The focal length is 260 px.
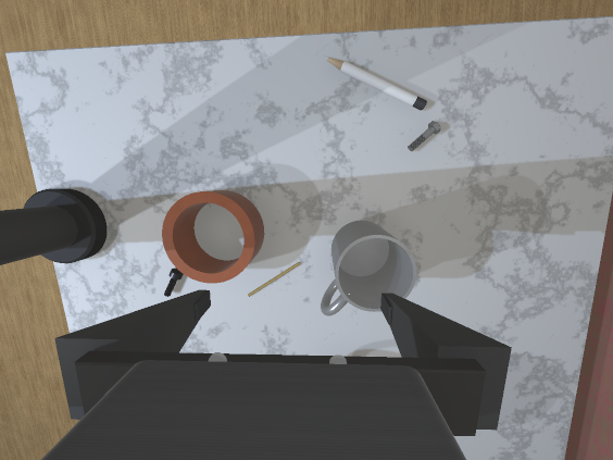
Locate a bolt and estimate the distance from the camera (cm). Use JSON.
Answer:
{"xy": [425, 135], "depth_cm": 28.2}

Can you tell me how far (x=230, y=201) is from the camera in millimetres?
268

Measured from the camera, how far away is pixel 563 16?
912 millimetres

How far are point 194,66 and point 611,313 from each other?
0.616 m

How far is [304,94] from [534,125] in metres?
0.254

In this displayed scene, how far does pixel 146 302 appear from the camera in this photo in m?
0.346

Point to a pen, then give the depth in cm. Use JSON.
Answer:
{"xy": [378, 83], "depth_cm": 27.5}

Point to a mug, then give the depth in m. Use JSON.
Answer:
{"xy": [367, 268], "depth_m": 0.318}

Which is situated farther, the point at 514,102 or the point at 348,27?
the point at 348,27

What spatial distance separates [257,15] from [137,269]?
1.037 meters

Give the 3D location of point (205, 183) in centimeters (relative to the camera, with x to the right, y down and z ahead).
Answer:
(-12.0, -5.5, 31.4)

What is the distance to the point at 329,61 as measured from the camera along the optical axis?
27.8 cm

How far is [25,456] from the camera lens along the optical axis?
54.56 inches

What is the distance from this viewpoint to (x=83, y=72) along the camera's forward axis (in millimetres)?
299

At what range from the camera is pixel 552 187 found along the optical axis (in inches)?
11.58

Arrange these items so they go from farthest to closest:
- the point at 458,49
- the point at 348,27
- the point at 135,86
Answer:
the point at 348,27
the point at 135,86
the point at 458,49

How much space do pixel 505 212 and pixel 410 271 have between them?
16.2cm

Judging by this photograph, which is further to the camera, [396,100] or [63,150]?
[63,150]

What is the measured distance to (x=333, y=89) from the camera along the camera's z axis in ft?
0.946

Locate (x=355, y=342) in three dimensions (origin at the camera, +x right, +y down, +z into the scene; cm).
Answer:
(6.5, 14.8, 34.1)
